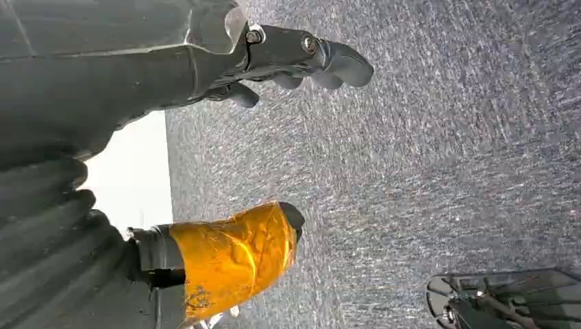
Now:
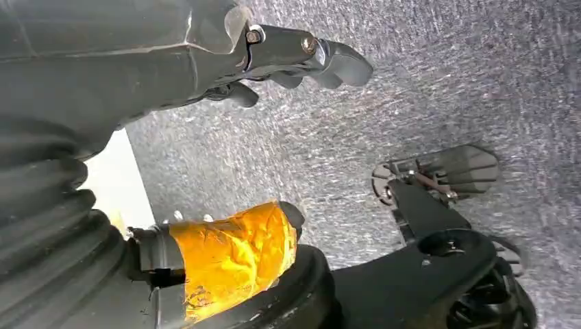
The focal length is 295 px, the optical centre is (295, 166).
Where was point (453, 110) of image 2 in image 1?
[530, 225]
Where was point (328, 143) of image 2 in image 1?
[376, 243]
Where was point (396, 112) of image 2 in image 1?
[457, 218]
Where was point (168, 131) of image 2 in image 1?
[211, 207]
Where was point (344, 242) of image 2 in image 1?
out of view
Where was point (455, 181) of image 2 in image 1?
[541, 314]
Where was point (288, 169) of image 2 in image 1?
[328, 265]
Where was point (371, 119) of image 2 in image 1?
[426, 223]
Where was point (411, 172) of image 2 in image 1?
[479, 293]
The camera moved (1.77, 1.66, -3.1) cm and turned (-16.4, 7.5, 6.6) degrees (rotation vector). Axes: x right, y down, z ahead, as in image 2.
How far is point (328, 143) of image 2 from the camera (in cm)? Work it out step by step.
In image 1: (376, 243)
Lens distortion: small
With the camera's turn undone = (376, 243) rotated by (16.4, -7.5, -6.6) degrees = (337, 149)
Disparity in x = 337 − 328 = 9 px, too small to triangulate
Estimated depth ≈ 71.6 cm
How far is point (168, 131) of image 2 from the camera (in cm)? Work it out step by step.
In image 1: (211, 207)
Lens distortion: small
With the camera's turn undone = (211, 207) rotated by (16.4, -7.5, -6.6) degrees = (168, 134)
Disparity in y = 134 − 131 = 3 px, too small to triangulate
Estimated depth ≈ 102.7 cm
